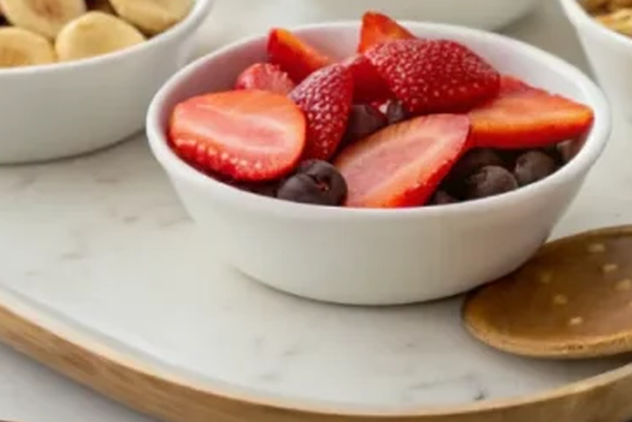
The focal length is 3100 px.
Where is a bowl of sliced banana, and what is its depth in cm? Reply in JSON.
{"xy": [0, 30], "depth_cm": 89.8}
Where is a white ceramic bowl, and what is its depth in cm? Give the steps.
Location: (376, 235)
Edge pixels: (181, 198), (584, 181)
Span in pixels = √((584 − 181)² + (198 − 181)²) = 403 px
Actual span ≈ 10.5 cm
Depth = focal length × actual span / span in pixels = 3100 × 10.5 / 403 = 80.8 cm
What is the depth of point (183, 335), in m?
0.80
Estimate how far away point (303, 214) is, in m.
0.79
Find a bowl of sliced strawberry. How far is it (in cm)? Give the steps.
Location: (379, 157)
Edge pixels: (157, 157), (601, 150)
Span in pixels = √((601 − 157)² + (157 − 150)²) = 444 px
Actual span ≈ 11.8 cm
Depth = focal length × actual span / span in pixels = 3100 × 11.8 / 444 = 82.4 cm
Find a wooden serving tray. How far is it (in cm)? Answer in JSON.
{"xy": [154, 269], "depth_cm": 83.6}
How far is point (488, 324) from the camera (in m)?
0.80
